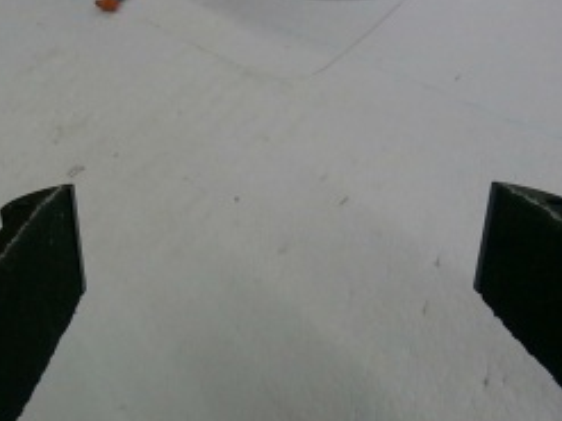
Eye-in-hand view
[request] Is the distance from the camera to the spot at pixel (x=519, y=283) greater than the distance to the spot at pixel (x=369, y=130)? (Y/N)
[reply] N
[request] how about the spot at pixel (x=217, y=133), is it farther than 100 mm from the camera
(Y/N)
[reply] Y
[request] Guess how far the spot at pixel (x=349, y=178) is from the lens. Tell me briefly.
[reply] About 210 mm from the camera.
